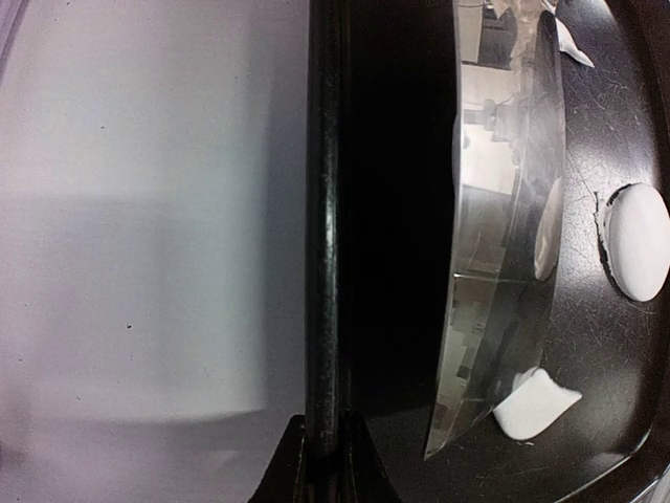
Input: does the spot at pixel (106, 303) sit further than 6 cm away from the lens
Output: Yes
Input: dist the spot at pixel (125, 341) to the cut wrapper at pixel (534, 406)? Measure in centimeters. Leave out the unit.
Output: 14.9
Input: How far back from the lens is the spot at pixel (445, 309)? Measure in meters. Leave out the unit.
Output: 0.108
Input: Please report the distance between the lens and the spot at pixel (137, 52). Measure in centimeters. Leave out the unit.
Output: 9.1
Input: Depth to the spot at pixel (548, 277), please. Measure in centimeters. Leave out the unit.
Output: 11.7
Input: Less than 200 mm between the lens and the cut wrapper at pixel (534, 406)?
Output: Yes
